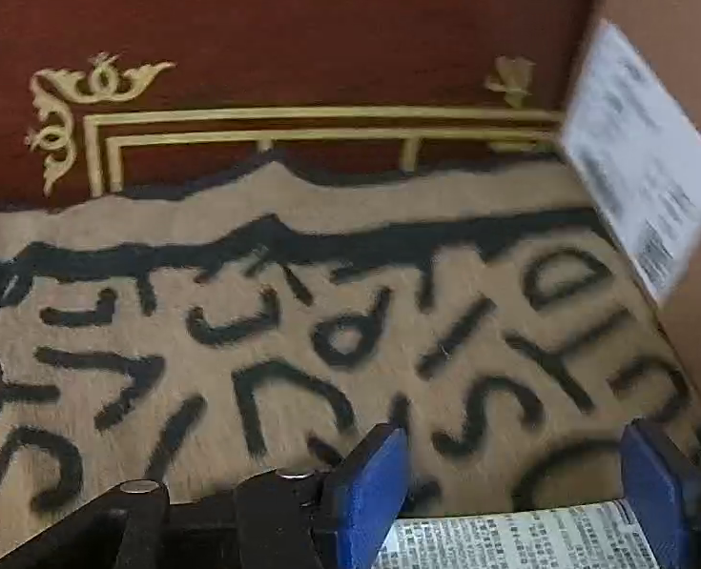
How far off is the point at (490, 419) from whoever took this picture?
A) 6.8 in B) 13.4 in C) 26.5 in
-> A
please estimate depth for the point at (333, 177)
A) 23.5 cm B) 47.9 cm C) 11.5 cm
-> A
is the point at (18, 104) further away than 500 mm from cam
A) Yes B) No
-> B
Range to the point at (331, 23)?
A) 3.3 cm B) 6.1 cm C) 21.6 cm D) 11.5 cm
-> C
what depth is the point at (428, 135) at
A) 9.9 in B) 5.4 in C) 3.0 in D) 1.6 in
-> A
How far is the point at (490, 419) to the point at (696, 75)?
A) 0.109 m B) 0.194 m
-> A
